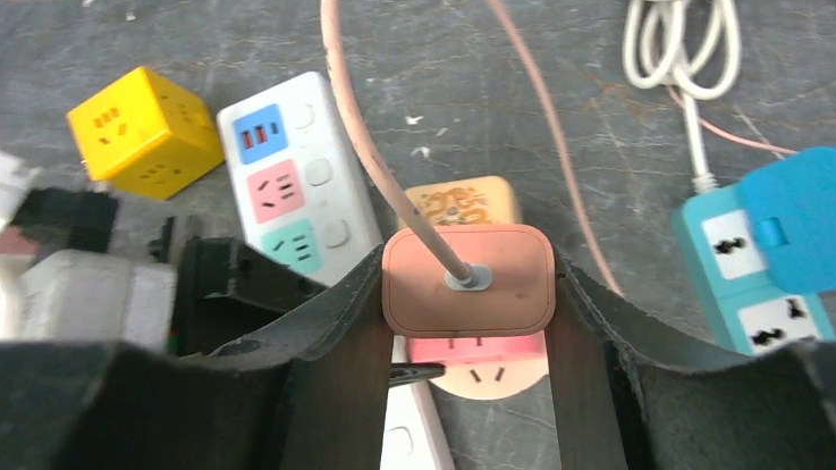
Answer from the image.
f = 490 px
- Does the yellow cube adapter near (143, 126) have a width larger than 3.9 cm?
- yes
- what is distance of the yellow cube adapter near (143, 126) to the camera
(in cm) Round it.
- approx. 30 cm
